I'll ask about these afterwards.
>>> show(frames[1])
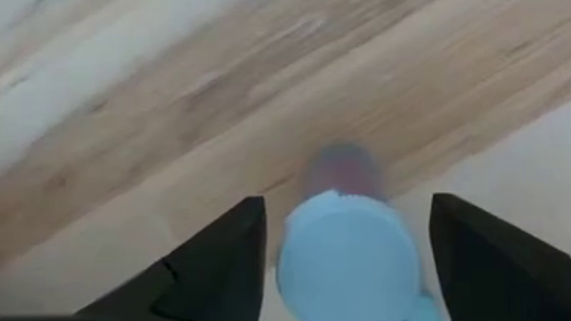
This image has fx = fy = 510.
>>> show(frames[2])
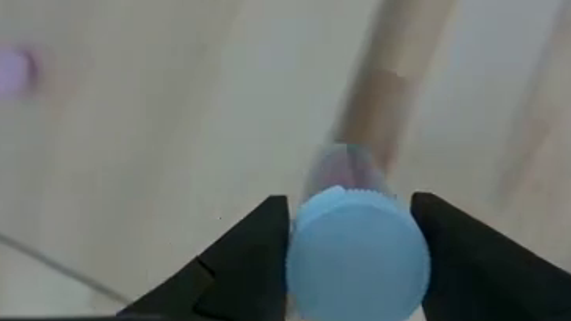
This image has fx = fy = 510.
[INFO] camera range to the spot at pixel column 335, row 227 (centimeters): 9.1
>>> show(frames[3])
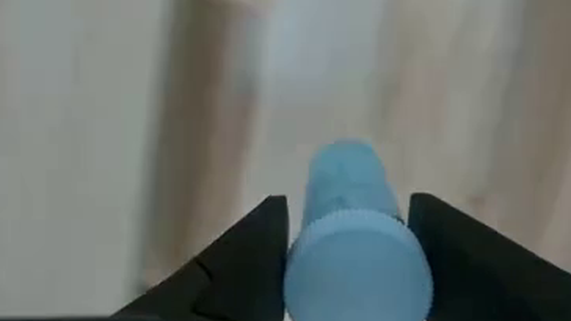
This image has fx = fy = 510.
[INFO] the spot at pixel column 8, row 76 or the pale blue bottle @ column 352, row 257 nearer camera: pale blue bottle @ column 352, row 257
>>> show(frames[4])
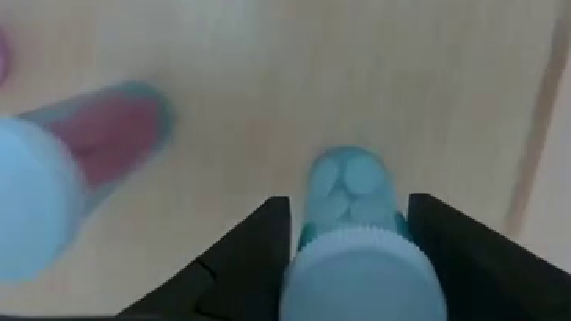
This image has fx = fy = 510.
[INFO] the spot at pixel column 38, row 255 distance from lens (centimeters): 8.1
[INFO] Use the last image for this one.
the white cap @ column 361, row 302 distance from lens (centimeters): 7.6
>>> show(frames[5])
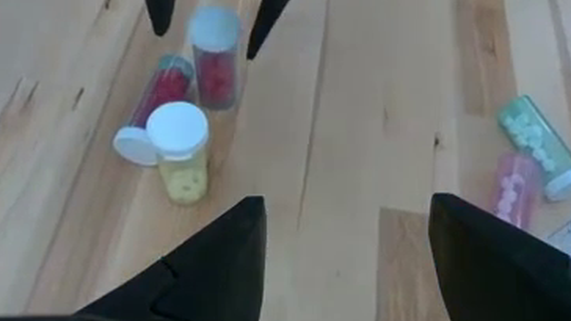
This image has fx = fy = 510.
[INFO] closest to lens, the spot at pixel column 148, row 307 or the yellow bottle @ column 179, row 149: spot at pixel column 148, row 307
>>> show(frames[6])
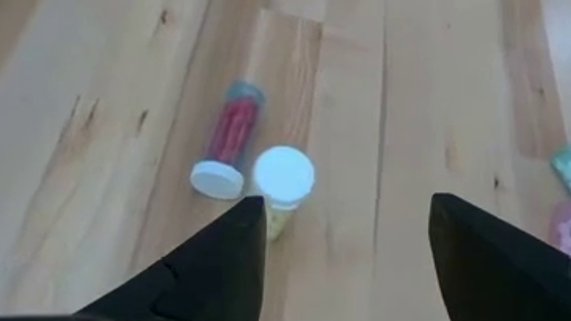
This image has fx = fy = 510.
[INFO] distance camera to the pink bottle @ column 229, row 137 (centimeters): 27.0
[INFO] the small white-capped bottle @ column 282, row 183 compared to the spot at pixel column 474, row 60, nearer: small white-capped bottle @ column 282, row 183
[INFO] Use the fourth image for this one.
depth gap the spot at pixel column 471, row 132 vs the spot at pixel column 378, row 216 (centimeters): 3.8
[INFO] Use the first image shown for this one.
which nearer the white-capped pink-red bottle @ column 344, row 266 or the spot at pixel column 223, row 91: white-capped pink-red bottle @ column 344, row 266
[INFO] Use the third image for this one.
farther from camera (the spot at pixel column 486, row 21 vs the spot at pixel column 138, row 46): spot at pixel column 486, row 21
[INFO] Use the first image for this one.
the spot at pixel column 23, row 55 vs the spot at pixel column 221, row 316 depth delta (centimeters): 7.7
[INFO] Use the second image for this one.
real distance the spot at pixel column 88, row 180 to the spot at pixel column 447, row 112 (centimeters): 16.7
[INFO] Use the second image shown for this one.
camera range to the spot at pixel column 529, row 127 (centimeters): 22.5
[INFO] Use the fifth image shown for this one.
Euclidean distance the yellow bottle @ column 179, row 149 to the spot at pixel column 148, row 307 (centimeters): 16.2
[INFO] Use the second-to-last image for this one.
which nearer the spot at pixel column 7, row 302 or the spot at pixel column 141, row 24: spot at pixel column 7, row 302
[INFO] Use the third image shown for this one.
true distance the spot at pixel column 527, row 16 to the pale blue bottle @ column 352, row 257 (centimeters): 15.2
